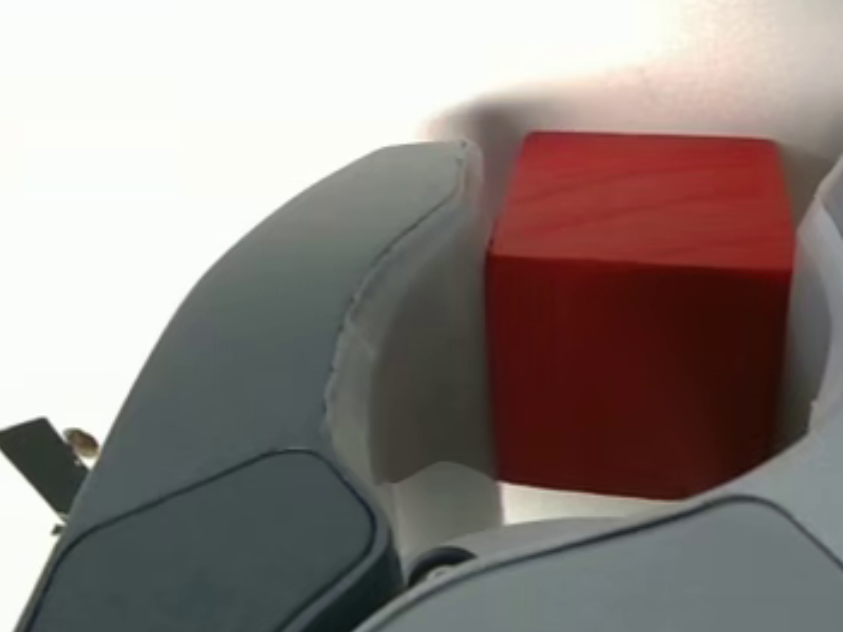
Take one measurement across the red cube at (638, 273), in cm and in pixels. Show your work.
Physical size ~ 5.5 cm
Edge pixels: (632, 492), (643, 134)
Apparent size = sqrt((643 - 632)**2 + (492 - 134)**2) = 358 px
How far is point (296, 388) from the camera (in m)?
0.08
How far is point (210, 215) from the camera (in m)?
0.18
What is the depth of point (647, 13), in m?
0.14
